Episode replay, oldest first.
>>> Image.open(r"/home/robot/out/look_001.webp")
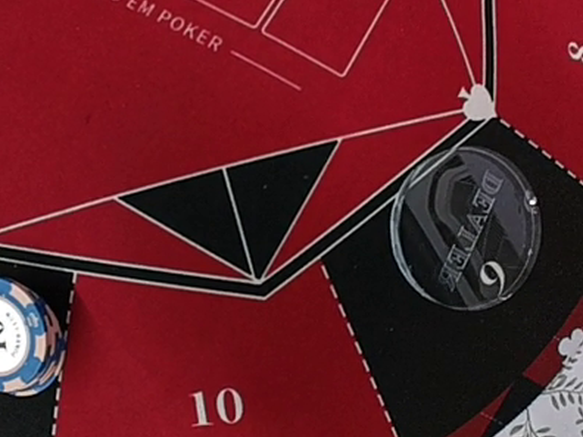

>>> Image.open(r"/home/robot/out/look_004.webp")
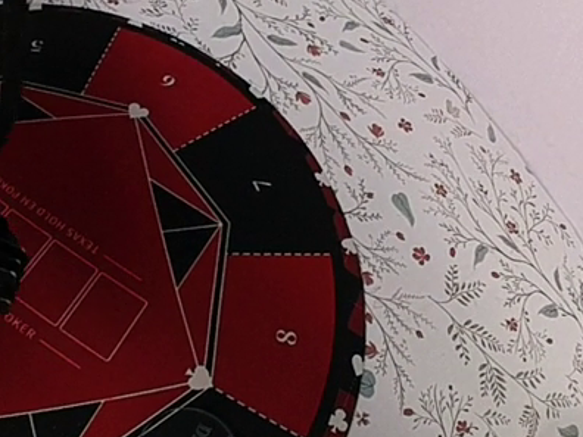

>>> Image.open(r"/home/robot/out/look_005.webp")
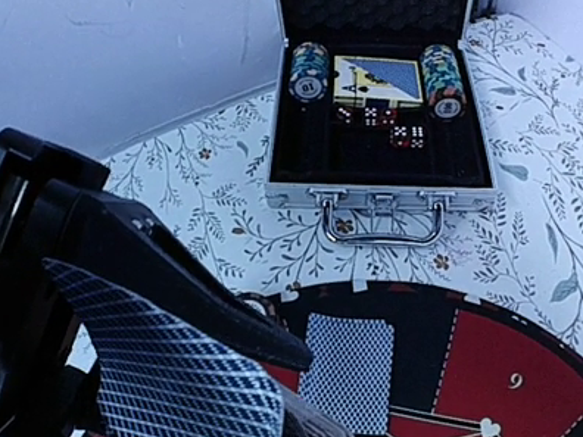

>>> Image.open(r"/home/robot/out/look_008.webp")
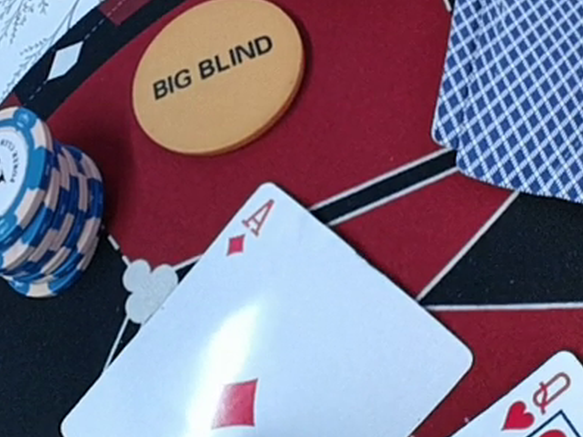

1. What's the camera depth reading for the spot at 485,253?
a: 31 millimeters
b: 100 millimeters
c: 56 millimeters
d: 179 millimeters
b: 100 millimeters
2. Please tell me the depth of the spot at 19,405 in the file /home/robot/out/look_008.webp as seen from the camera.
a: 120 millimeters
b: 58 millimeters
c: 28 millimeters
a: 120 millimeters
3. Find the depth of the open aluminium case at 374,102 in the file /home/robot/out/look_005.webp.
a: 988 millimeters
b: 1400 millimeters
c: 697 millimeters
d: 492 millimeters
d: 492 millimeters
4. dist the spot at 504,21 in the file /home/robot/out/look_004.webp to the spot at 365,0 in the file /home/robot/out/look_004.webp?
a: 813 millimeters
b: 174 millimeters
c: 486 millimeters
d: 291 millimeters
b: 174 millimeters
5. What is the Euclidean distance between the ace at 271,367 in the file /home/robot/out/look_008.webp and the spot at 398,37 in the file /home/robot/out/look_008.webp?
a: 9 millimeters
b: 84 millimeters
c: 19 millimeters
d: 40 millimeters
b: 84 millimeters
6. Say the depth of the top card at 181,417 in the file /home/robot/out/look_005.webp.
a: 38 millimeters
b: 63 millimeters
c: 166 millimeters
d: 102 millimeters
d: 102 millimeters
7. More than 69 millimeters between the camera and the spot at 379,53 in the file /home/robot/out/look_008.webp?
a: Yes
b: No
a: Yes
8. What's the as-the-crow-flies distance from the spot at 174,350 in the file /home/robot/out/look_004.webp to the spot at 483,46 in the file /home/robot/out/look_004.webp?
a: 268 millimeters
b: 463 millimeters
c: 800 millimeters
b: 463 millimeters
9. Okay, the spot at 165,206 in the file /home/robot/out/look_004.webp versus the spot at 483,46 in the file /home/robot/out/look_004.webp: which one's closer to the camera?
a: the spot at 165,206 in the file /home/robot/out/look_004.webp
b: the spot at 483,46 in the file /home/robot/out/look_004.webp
a: the spot at 165,206 in the file /home/robot/out/look_004.webp
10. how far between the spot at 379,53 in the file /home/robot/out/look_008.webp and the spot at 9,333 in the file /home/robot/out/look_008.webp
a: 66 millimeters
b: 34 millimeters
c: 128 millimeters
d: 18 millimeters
c: 128 millimeters
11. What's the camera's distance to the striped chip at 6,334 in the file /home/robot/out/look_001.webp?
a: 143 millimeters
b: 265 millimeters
a: 143 millimeters
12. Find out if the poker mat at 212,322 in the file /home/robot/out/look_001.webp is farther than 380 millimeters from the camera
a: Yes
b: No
b: No
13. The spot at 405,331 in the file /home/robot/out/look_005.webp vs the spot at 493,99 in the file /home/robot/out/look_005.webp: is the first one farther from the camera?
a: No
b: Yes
a: No
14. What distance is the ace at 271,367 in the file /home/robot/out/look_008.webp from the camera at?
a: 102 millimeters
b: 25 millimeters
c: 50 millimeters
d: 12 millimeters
a: 102 millimeters
